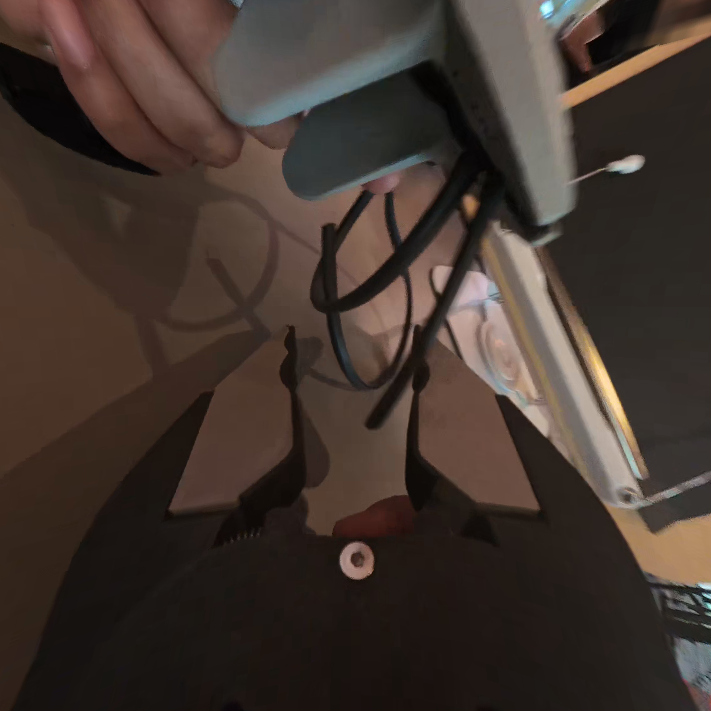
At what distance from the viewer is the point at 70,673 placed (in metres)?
0.04

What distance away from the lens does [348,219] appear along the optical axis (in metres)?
0.16

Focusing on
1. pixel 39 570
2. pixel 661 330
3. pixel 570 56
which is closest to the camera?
pixel 39 570

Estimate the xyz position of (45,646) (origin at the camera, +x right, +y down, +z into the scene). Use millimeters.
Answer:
(-45, 43, 44)

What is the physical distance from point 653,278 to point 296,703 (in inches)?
10.88

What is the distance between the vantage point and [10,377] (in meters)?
0.09

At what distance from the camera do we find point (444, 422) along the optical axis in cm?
8.2

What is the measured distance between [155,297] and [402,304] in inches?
7.21

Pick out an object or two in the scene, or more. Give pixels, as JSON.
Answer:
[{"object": "cable", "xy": [331, 277]}]

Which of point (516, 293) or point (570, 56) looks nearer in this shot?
point (516, 293)

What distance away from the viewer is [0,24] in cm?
12.0

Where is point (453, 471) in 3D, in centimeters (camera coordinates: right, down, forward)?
(2.3, 2.7, 6.9)

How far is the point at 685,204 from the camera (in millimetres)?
194

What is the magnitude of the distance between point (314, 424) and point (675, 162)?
0.938 feet

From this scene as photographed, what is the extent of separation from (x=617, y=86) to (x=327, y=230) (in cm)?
24.8

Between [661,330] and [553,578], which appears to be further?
[661,330]

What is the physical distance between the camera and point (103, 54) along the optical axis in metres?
0.08

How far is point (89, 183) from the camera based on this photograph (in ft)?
0.41
